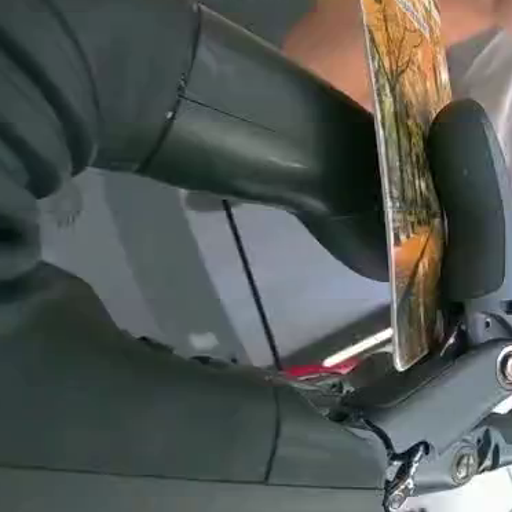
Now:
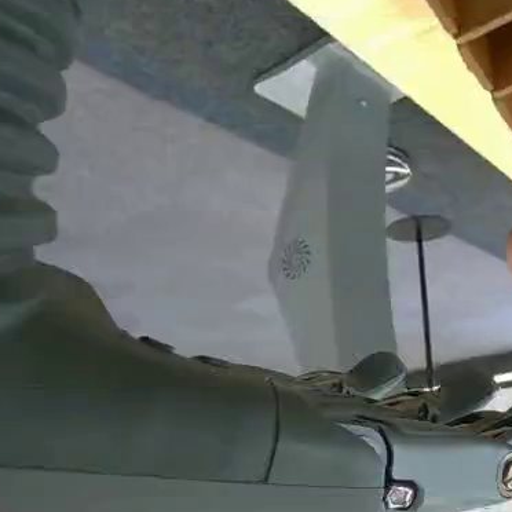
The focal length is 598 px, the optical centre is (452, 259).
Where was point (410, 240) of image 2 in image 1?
[217, 210]
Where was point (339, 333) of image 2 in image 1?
[135, 271]
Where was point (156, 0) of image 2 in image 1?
out of view
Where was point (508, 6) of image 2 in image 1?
out of view
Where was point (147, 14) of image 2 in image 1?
out of view
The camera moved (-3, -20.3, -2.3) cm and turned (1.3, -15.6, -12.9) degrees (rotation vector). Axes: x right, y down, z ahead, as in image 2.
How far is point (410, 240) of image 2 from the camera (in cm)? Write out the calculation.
Match in image 1: (217, 210)
Lens distortion: small
Without the rotation = (217, 210) rotated by (-1.3, 15.6, 12.9) degrees = (404, 196)
Parallax in y = 196 - 240 = -44 px
Pixels from centre = 196 - 259 = -63 px
Depth = (focal length * move down - pixels from centre * move ahead) / parallax = (598 * (-20.3) - (-63) * (-2.3)) / (-44) = (-12139.4 - 144.9) / (-44) = -12284.3 / (-44) = 279.2 cm
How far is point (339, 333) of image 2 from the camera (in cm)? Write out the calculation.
Match in image 1: (135, 271)
Lens distortion: small
Without the rotation = (135, 271) rotated by (-1.3, 15.6, 12.9) degrees = (323, 236)
Parallax in y = 236 - 333 = -97 px
Pixels from centre = 236 - 259 = -23 px
Depth = (focal length * move down - pixels from centre * move ahead) / parallax = (598 * (-20.3) - (-23) * (-2.3)) / (-97) = (-12139.4 - 52.9) / (-97) = -12192.3 / (-97) = 125.7 cm
